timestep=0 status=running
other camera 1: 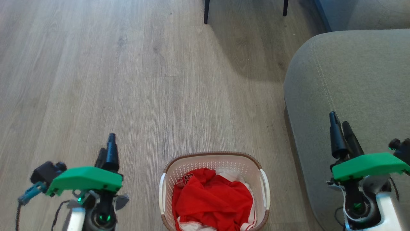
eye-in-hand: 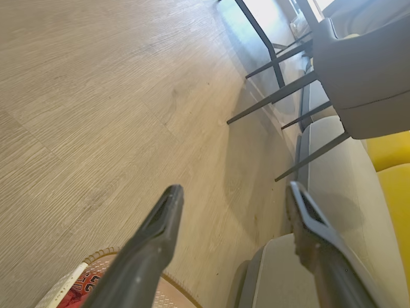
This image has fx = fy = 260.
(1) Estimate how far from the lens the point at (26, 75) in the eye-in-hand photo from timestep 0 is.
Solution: That's 61.0 centimetres.
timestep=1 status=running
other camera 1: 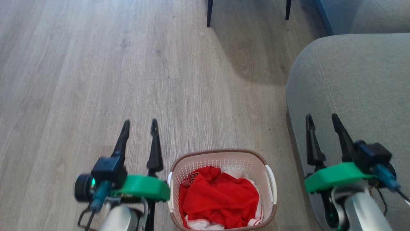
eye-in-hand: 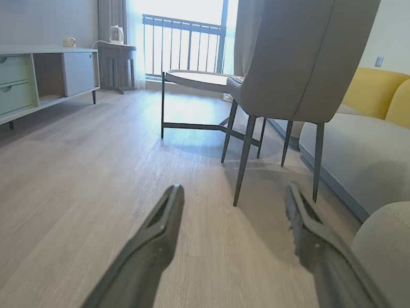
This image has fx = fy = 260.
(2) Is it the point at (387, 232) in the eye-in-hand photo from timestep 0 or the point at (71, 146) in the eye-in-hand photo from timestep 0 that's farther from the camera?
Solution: The point at (387, 232) in the eye-in-hand photo from timestep 0 is further.
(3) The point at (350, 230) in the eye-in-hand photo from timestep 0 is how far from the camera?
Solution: Its depth is about 93.3 centimetres.
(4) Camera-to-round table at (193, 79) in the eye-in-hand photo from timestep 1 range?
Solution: About 157.4 centimetres.
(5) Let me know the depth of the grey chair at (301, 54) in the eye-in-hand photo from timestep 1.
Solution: That's 88.7 centimetres.
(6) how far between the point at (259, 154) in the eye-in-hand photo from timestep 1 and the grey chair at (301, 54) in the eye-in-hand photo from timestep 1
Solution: I'd say 99.9 centimetres.
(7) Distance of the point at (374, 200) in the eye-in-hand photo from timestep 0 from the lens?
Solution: Estimated at 118.0 centimetres.
